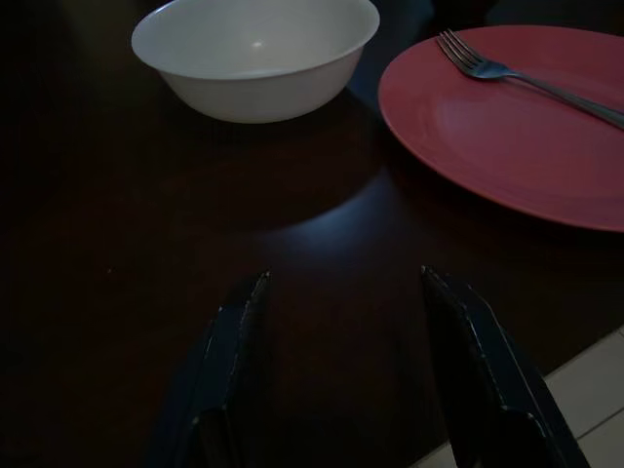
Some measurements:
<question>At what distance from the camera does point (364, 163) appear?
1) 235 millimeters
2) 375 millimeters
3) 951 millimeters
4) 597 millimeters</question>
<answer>1) 235 millimeters</answer>
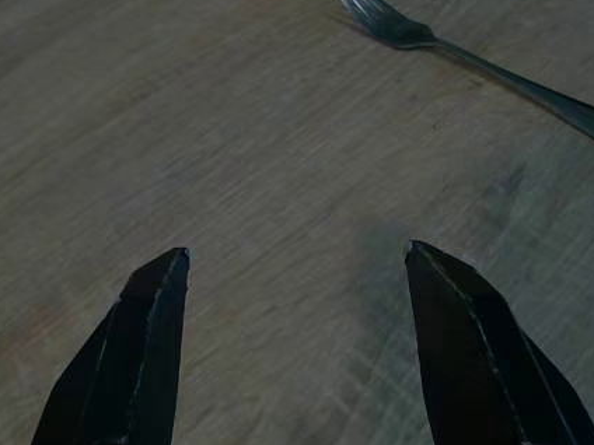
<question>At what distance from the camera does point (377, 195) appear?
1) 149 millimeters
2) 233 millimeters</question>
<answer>2) 233 millimeters</answer>
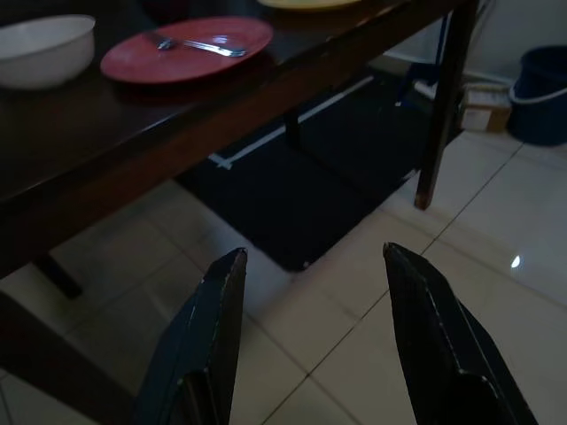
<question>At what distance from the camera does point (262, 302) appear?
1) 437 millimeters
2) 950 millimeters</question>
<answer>2) 950 millimeters</answer>
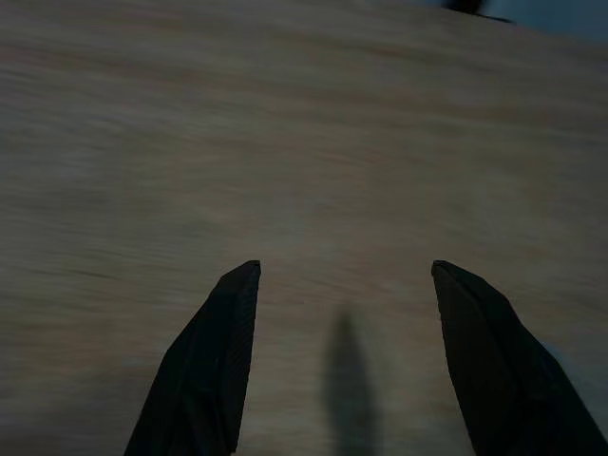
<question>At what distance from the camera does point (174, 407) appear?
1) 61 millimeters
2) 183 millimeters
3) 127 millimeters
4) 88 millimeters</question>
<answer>1) 61 millimeters</answer>
